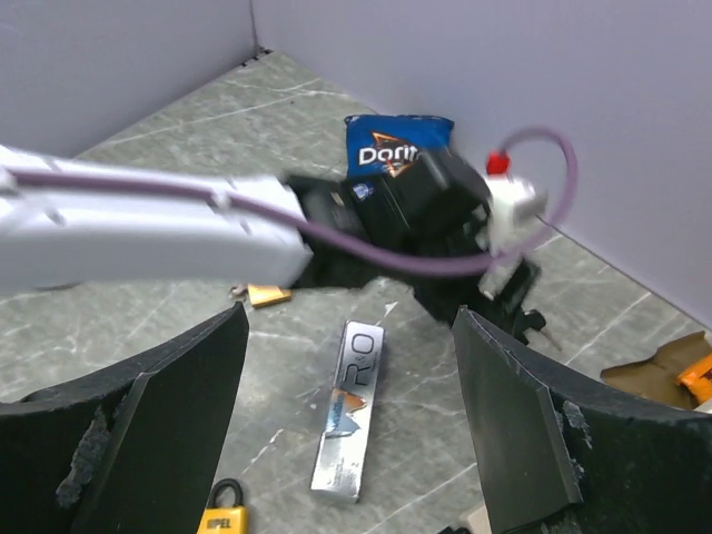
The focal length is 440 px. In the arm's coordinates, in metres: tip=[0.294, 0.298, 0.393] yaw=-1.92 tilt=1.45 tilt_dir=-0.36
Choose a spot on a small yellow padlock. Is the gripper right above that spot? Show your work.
Small yellow padlock: pixel (236, 517)
Spot straight below the gripper: (324, 469)
Offset right in the picture ≈ -0.082 m
Offset up in the picture ≈ -0.044 m
Picture right, in the arm's axes = (cos(yaw), sin(yaw)) = (cos(-1.92), sin(-1.92)) = (-0.342, -0.940)
Picture up, in the arm's axes = (-sin(yaw), cos(yaw)) = (0.940, -0.342)
Move = offset right × picture right + offset up × picture up = -0.082 × (-0.342, -0.940) + (-0.044) × (0.940, -0.342) = (-0.013, 0.092) m
Target = tip + move = (0.294, 0.298) + (-0.013, 0.092) = (0.281, 0.390) m
Distance to move = √((-0.013)² + 0.092²) = 0.093 m
Lined up (within 0.02 m)? 0.093 ≥ 0.02, so no
